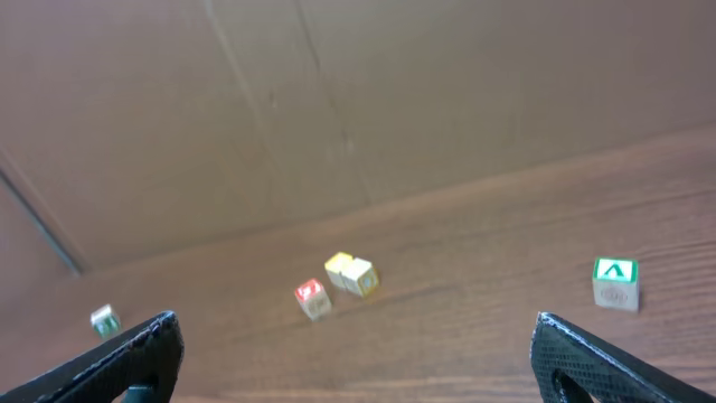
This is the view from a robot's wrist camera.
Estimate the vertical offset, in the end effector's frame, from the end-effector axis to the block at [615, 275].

Move 109 millimetres down.

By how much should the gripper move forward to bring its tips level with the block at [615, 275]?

Something like 174 millimetres.

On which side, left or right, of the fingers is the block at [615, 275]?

Easy: right.

